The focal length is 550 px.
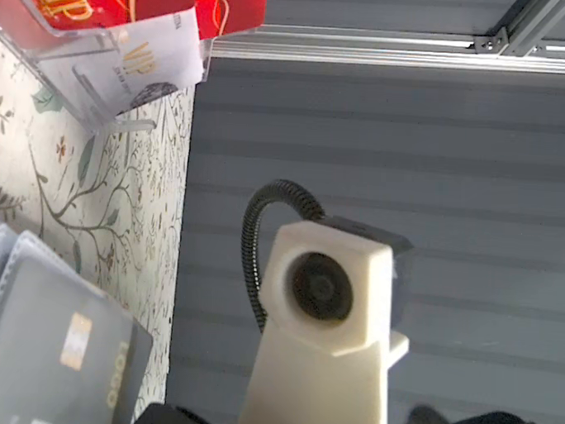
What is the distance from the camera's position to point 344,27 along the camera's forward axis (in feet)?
2.864

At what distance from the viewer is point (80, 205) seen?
24.7cm

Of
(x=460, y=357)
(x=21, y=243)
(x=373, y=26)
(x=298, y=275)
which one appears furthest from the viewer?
(x=373, y=26)

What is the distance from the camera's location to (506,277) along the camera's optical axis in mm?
842

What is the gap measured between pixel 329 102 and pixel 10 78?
29.29 inches

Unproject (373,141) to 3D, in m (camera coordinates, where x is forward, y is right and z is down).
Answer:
(0.864, 0.121, -0.099)

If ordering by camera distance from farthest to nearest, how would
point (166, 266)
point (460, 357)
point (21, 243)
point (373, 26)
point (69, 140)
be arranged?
point (373, 26) → point (460, 357) → point (166, 266) → point (69, 140) → point (21, 243)

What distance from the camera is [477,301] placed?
0.830 m

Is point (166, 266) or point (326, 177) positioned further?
point (326, 177)

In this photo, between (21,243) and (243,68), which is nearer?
(21,243)

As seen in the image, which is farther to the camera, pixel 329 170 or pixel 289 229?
pixel 329 170

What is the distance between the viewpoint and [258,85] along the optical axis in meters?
0.866

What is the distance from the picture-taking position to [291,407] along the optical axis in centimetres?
19.7

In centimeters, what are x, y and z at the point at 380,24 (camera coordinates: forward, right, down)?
(86.8, 13.8, -26.2)

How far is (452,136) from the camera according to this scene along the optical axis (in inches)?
34.58

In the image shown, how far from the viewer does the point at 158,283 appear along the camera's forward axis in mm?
557

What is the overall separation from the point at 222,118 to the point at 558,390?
51.1 centimetres

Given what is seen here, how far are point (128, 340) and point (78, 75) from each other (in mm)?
88

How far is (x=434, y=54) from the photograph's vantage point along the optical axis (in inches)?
34.98

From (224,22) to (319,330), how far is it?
0.427 feet

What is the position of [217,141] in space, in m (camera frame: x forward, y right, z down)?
(0.836, -0.098, -0.098)

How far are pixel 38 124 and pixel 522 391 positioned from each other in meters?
0.756

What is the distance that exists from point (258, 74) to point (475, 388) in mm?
469
